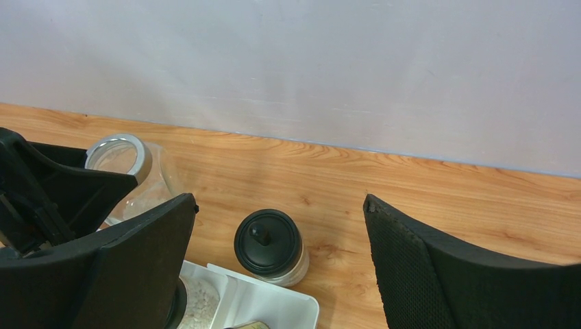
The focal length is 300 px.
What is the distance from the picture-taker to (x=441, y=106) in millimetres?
312

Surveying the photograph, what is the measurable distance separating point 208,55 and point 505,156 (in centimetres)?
37.6

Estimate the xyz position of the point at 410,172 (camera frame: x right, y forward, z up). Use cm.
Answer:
(16.5, 39.6, -1.3)

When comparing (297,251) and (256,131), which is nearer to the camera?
(297,251)

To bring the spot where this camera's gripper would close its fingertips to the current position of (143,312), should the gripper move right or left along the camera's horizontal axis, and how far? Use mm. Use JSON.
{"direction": "left", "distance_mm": 43}

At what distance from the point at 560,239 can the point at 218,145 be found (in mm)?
454

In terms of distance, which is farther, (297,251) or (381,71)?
(381,71)

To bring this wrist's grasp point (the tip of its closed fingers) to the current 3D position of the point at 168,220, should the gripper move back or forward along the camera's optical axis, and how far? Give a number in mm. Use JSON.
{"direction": "back", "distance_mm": 30}

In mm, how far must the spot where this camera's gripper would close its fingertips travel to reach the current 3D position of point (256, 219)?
141

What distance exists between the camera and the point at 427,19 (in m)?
0.232

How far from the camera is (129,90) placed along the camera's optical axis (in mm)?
426

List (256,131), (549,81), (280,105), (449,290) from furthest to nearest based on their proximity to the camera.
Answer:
1. (256,131)
2. (280,105)
3. (549,81)
4. (449,290)

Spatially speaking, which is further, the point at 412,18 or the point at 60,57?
the point at 60,57

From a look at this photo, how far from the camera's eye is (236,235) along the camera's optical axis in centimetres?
27.9

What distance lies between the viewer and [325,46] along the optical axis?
279mm

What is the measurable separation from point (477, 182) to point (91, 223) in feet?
1.413

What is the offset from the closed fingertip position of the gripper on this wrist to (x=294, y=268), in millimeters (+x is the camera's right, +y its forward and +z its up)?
(12, 131, -81)

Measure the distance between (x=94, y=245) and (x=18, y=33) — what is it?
0.448m

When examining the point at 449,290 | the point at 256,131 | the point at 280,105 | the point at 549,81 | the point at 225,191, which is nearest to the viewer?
the point at 449,290

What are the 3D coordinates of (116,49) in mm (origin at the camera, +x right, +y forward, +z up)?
(-208, 354, 137)

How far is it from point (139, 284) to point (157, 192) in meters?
0.266

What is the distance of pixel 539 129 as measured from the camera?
30.8 centimetres

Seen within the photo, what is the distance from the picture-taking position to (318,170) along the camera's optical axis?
0.418m

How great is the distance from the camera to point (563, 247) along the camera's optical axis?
0.329m

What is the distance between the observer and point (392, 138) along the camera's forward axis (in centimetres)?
38.2

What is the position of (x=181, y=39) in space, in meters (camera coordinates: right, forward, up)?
(-0.113, 0.314, 0.132)
